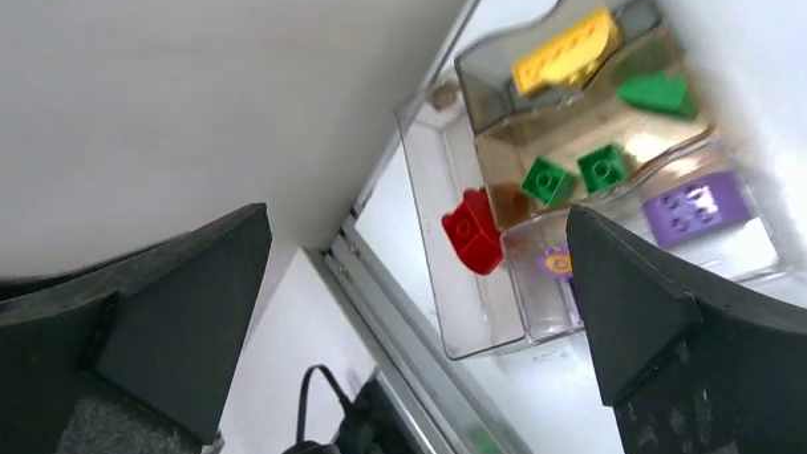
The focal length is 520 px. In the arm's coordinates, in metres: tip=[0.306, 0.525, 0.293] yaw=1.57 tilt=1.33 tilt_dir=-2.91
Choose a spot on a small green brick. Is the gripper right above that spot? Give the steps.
Small green brick: at (547, 182)
Where the gripper would land: (713, 291)
Offset right in the image ≈ -0.100 m
Offset up in the image ≈ 0.089 m
Image right, in the arm's axes = (cos(yaw), sin(yaw)) = (cos(1.57), sin(1.57)) = (0.001, 1.000)
Image up, in the arm's axes = (-sin(yaw), cos(yaw)) = (-1.000, 0.001)
Move = offset right · image right + offset up · image up = -0.100 · (0.001, 1.000) + 0.089 · (-1.000, 0.001) = (-0.089, -0.100) m
Target = tip + move = (0.306, 0.525) + (-0.089, -0.100) = (0.217, 0.425) m
Distance to move = √((-0.089)² + (-0.100)²) = 0.134 m
Lined up (within 0.02 m)? 0.134 ≥ 0.02, so no
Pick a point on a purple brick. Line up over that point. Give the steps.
Purple brick: at (706, 205)
Where the gripper would land: (713, 291)
Offset right in the image ≈ 0.012 m
Offset up in the image ≈ 0.051 m
Image right, in the arm's axes = (cos(yaw), sin(yaw)) = (cos(1.57), sin(1.57)) = (0.001, 1.000)
Image up, in the arm's axes = (-sin(yaw), cos(yaw)) = (-1.000, 0.001)
Move = offset right · image right + offset up · image up = 0.012 · (0.001, 1.000) + 0.051 · (-1.000, 0.001) = (-0.051, 0.012) m
Target = tip + move = (0.306, 0.525) + (-0.051, 0.012) = (0.255, 0.537) m
Distance to move = √((-0.051)² + 0.012²) = 0.052 m
Lined up before the move (within 0.02 m)? 0.052 ≥ 0.02, so no
